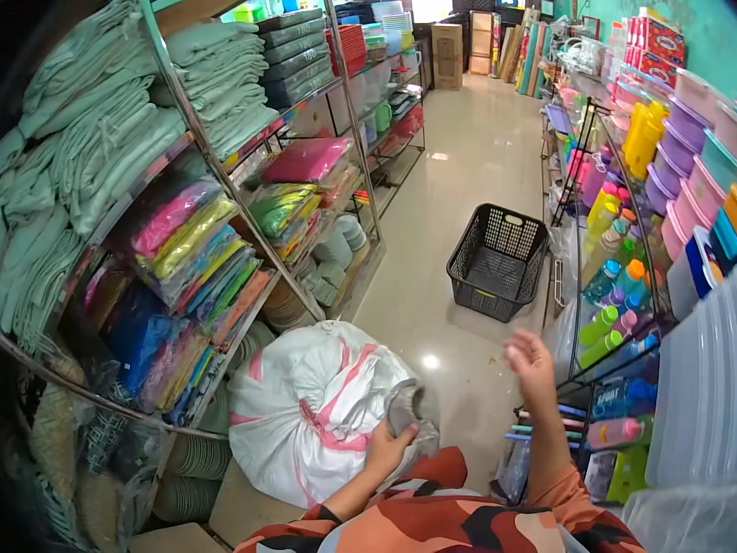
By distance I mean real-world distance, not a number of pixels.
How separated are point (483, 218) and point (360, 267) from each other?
76.2 centimetres

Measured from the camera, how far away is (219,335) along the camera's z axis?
2.353ft

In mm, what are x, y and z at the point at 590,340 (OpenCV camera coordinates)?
(679, 195, 656)

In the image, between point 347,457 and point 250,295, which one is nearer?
point 347,457

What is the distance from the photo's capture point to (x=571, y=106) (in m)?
1.134

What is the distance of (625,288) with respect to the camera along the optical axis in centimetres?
55.1

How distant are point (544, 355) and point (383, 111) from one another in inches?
71.72

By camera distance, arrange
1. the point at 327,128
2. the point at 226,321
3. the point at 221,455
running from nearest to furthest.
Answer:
the point at 226,321 < the point at 221,455 < the point at 327,128

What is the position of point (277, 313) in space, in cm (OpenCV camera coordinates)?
(-42.9, 17.2, 127.4)

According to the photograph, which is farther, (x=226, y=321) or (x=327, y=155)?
(x=327, y=155)

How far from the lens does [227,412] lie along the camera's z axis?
915 mm

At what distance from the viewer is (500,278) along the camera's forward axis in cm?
150.9

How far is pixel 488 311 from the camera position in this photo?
52.27 inches

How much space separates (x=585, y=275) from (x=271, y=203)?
1.100 m

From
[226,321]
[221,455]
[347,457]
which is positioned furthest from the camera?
[221,455]

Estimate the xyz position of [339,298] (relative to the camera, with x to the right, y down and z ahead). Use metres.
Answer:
(-0.155, 0.118, 1.520)

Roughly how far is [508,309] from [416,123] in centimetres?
160.8

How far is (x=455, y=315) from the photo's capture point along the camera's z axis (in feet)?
5.102

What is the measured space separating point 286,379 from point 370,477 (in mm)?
504

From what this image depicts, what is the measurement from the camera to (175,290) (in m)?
0.533

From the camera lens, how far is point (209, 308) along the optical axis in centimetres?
64.6

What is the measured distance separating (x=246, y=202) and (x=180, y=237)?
18.44 inches

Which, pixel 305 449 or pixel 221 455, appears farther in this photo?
pixel 221 455
